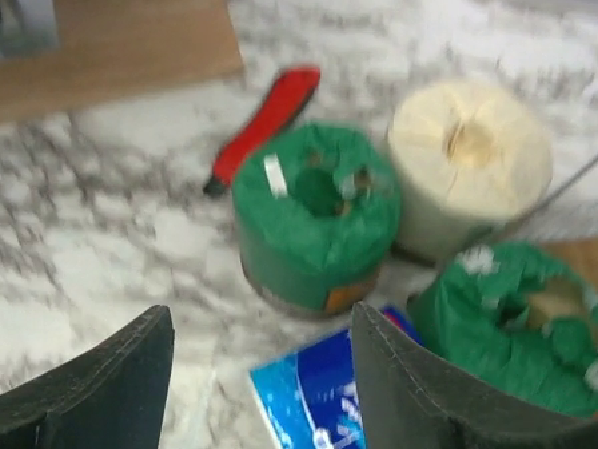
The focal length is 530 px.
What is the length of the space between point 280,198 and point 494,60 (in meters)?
0.325

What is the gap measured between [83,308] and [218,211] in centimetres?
14.0

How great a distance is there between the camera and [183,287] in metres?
0.436

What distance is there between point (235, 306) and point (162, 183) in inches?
5.26

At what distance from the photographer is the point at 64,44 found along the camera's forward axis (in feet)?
1.695

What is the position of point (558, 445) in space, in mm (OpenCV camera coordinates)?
(21, 18, 43)

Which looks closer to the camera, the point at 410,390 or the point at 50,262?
the point at 410,390

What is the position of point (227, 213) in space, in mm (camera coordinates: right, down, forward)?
(-63, -10, 464)

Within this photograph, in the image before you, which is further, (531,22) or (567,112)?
(531,22)

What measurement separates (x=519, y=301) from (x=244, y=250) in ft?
0.616

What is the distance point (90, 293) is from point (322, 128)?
23.8 centimetres

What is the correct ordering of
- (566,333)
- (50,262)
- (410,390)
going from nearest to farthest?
(410,390), (566,333), (50,262)

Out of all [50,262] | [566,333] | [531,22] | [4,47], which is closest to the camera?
[566,333]

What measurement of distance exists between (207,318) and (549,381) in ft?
0.831

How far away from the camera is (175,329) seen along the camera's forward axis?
1.385 feet

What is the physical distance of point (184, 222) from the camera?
45.9 cm

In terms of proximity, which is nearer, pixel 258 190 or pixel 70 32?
pixel 258 190

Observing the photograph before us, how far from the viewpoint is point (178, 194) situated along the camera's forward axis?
0.470 meters

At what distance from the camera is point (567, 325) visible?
30.8cm

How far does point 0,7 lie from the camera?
1.590 feet

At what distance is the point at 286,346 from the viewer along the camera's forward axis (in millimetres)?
420

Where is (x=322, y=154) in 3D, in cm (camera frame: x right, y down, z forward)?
(1.5, -4.6, 34.9)

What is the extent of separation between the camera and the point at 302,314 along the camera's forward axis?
420 mm
